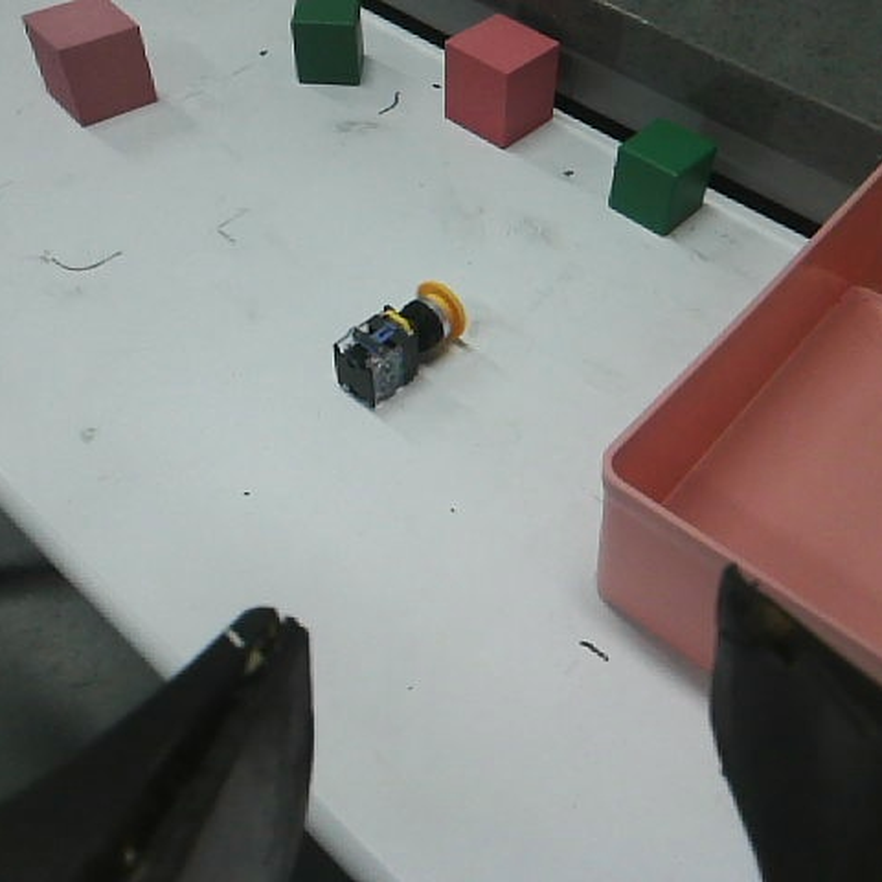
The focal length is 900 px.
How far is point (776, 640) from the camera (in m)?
0.10
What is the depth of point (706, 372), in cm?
41.9
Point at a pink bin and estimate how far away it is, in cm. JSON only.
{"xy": [871, 445], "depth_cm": 50.5}
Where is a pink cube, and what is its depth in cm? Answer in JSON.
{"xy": [500, 63], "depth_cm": 63.3}
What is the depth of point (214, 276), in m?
0.57
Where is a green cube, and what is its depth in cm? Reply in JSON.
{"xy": [664, 164], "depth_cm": 58.8}
